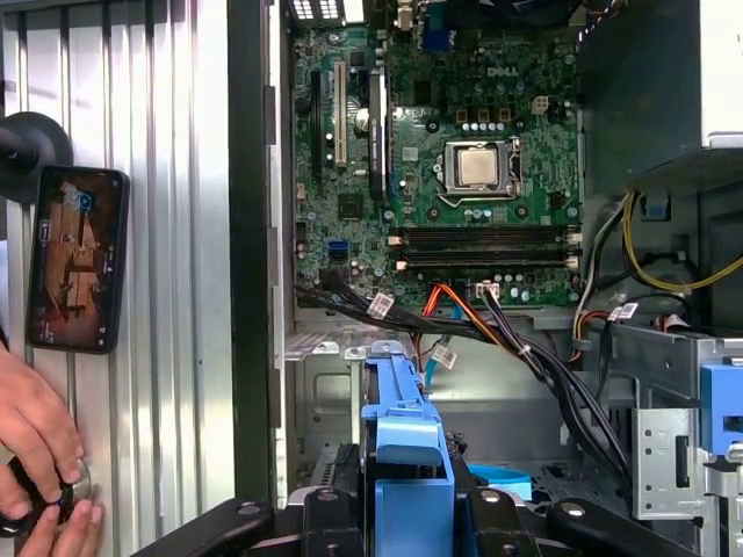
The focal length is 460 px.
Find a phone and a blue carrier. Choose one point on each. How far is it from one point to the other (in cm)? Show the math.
Phone: pixel (76, 257), depth ≈ 40.7 cm
Blue carrier: pixel (406, 446), depth ≈ 12.1 cm
Difference across the image ≈ 28.2 cm
Depth difference = 40.7 - 12.1 = 28.6 cm
Straight-line distance = √(difference across the image² + depth difference²) = √(28.2² + 28.6²) = 40.2 cm
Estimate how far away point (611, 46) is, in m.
0.349
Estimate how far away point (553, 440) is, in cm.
41.0
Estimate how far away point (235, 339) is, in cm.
23.9
